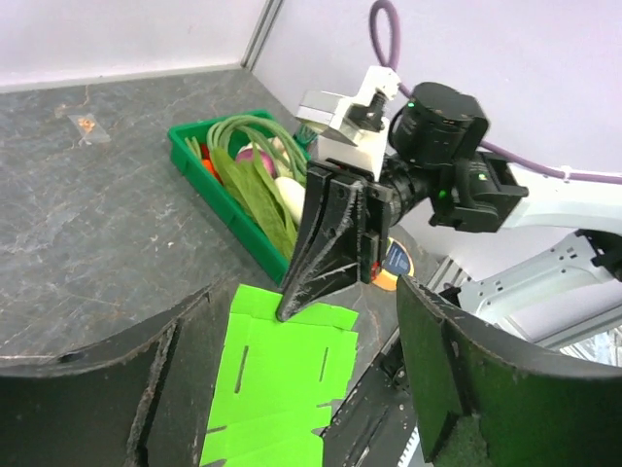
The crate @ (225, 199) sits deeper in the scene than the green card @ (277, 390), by 0.293m.
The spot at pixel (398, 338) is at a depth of 0.702m.
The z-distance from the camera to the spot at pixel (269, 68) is 1.008m.
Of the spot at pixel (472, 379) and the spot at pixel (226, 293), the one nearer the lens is the spot at pixel (472, 379).
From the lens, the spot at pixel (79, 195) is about 0.550m away.
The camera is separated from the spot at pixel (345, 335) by 0.395m.
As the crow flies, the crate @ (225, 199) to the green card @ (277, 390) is 0.364m.
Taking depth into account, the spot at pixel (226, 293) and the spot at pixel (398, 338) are 0.612m apart.
